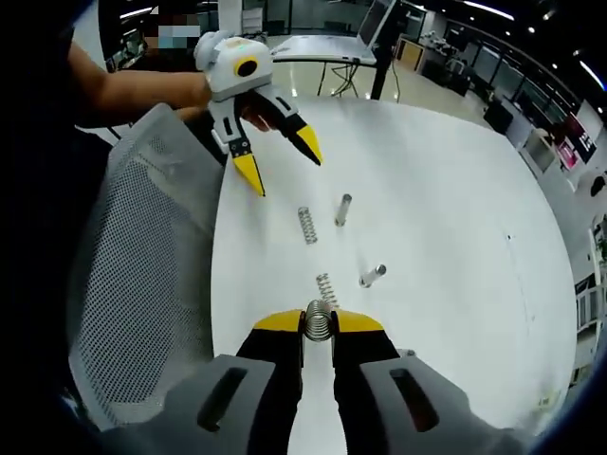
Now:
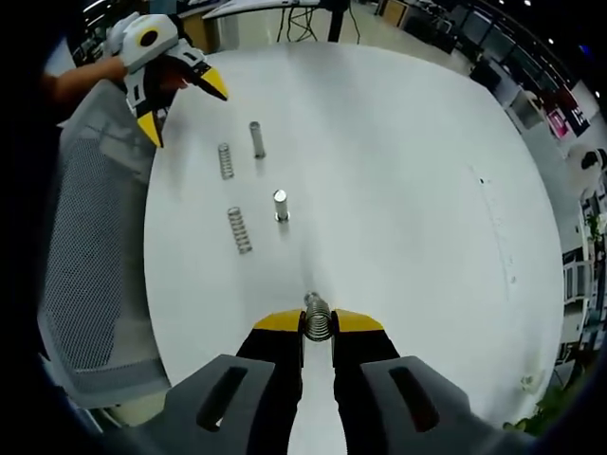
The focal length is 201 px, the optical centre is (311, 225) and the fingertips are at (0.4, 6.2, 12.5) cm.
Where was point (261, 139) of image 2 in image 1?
[346, 211]
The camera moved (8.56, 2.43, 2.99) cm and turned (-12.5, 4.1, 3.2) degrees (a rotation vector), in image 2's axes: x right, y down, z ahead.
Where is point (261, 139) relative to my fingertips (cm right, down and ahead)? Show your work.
Match in image 1: (346, 211)
Lens distortion: too large to triangulate
Estimated depth ~ 21.9 cm
Right of the camera ~ -5.9 cm
Down from the camera ~ -10.2 cm
Offset = (right, down, depth) - fingertips = (-5.9, -10.2, 21.9) - (0.4, 6.2, 12.5) = (-6.3, -16.4, 9.4) cm
If I closed now, would that point be between the fingertips? no
